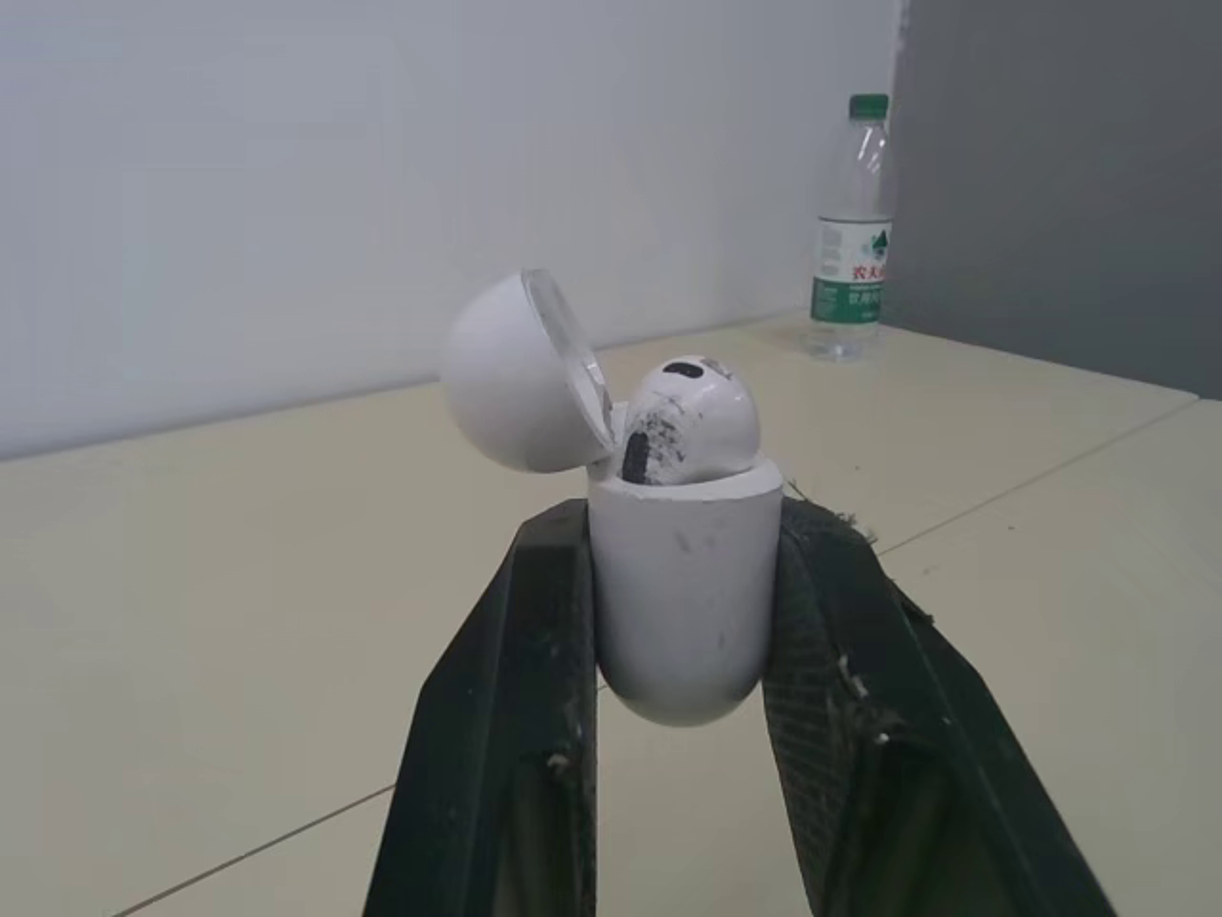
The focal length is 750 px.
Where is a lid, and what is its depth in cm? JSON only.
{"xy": [524, 386], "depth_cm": 7.2}
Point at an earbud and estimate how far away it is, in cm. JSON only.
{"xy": [694, 421], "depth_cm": 7.5}
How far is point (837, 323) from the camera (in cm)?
71.5
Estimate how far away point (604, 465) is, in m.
0.078
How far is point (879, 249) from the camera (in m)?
0.682
